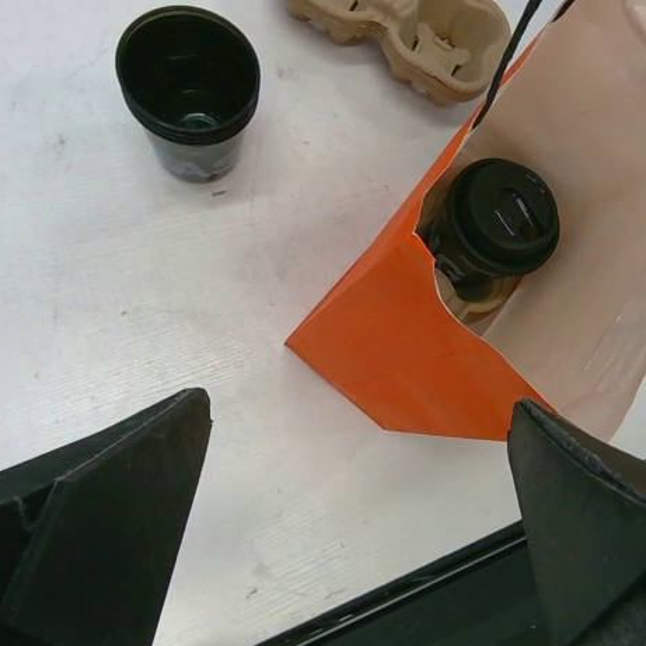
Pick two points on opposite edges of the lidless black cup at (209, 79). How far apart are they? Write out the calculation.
Real size: about 8.9 cm
Endpoints: (139, 121), (254, 53)
Size in pixels = sqrt((254 - 139)^2 + (121 - 53)^2) = 134 px
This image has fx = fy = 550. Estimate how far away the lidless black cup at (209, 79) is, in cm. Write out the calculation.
Depth = focal length * real size / size in pixels = 550 * 8.9 / 134 = 36.5 cm
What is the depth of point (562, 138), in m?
0.370
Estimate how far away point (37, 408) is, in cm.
39.5
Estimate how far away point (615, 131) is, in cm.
34.0
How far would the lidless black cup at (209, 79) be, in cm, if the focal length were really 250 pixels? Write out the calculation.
Depth = focal length * real size / size in pixels = 250 * 8.9 / 134 = 16.6 cm
